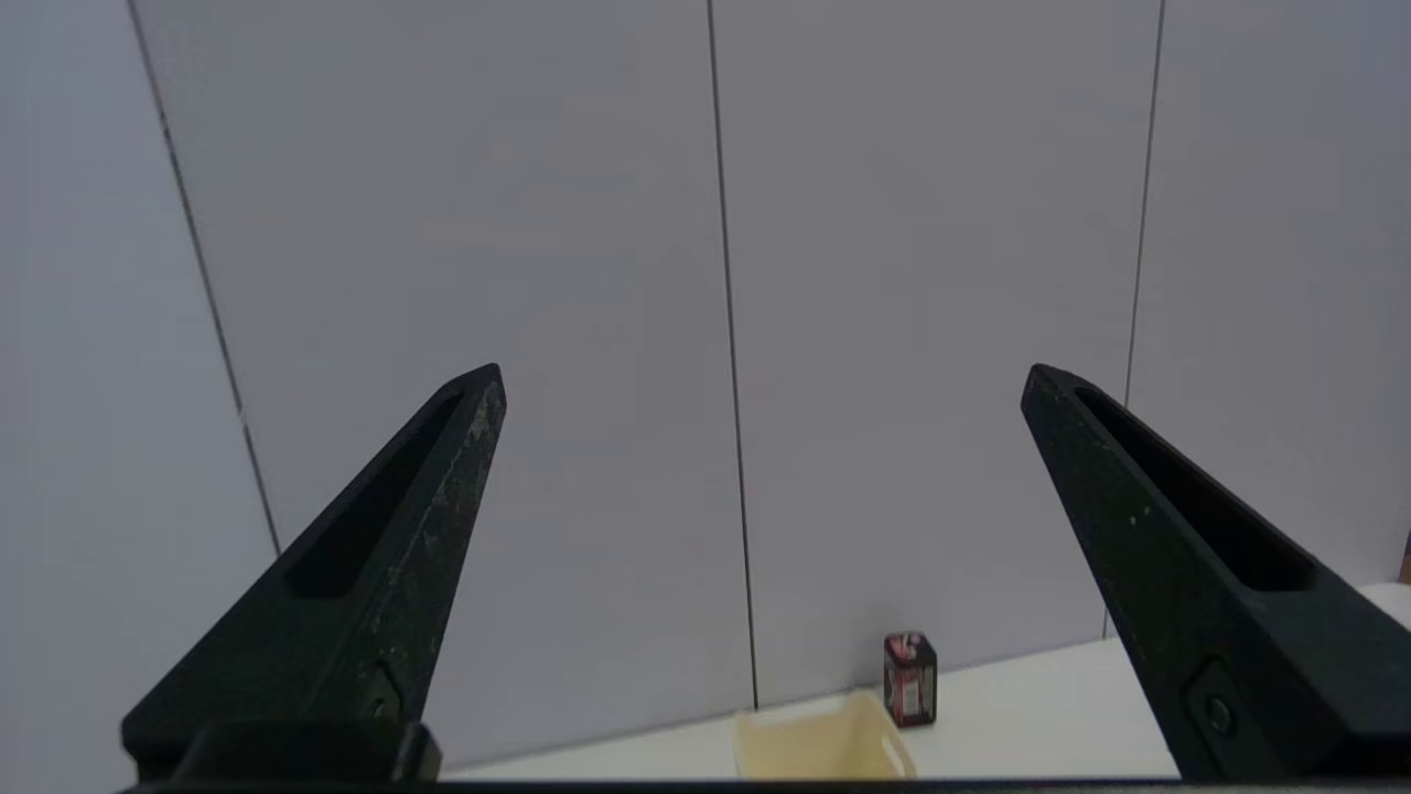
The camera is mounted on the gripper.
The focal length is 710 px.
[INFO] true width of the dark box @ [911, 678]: 4.9cm.
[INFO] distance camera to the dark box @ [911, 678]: 65.6cm.
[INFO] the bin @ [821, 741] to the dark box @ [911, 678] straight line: 13.9cm.
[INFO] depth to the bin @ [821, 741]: 55.9cm.
